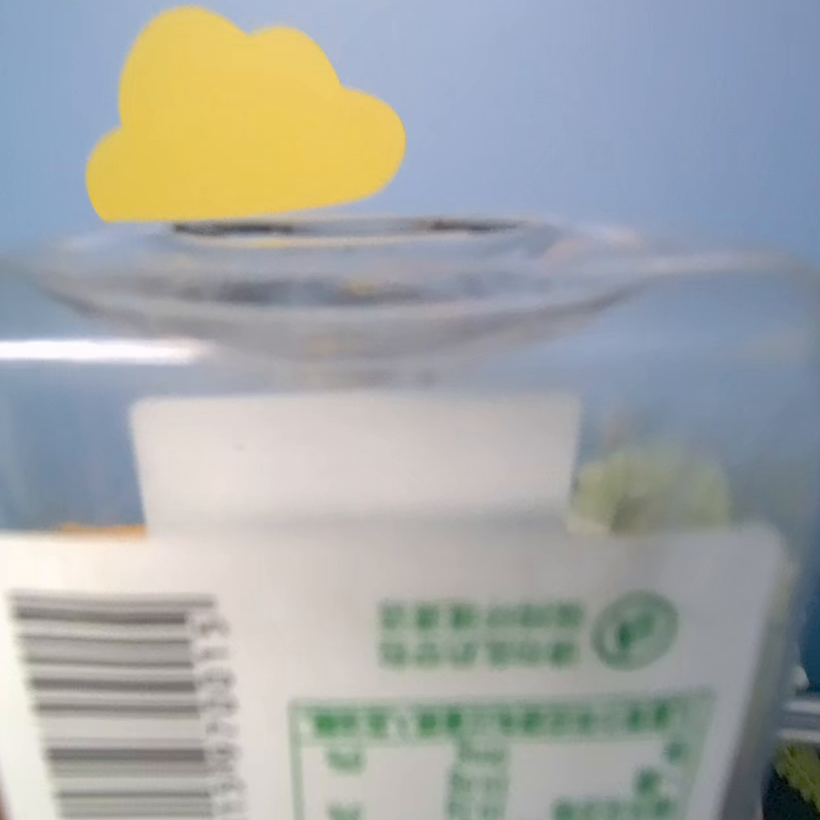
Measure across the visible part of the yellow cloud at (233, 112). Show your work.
Physical span ~ 19.8 cm
Endpoints: (120, 114), (394, 110)
Apparent span = sqrt((394 - 120)**2 + (114 - 110)**2) = 274 px
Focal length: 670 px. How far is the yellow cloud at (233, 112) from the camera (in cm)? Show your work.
Distance = focal length * physical span / apparent span = 670 * 19.8 / 274 = 48.4 cm
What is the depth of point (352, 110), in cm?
44.4
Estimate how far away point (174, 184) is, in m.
0.500
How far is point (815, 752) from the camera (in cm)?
56.9
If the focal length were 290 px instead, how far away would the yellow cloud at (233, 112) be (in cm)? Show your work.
Distance = focal length * physical span / apparent span = 290 * 19.8 / 274 = 21.0 cm
